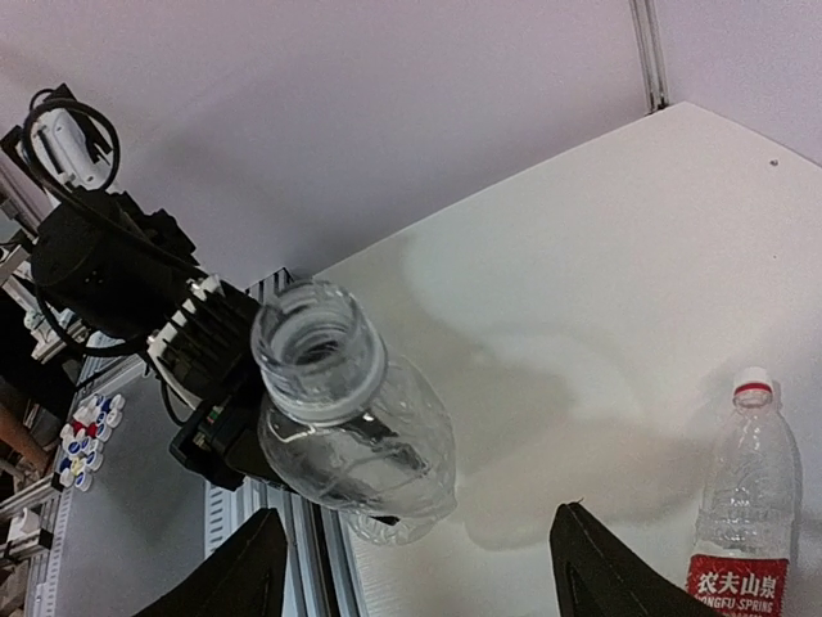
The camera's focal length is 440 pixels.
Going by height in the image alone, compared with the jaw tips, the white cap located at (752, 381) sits higher.
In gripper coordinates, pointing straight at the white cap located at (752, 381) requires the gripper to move down.
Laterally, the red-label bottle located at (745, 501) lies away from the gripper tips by 23.6 cm right.
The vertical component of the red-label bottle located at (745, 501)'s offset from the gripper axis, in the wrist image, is 13.5 cm down.
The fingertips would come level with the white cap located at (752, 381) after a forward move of 13.8 cm.
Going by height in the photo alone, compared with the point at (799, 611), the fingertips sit higher.
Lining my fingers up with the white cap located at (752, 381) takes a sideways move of 24.3 cm right.
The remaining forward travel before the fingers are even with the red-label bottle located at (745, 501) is 8.5 cm.
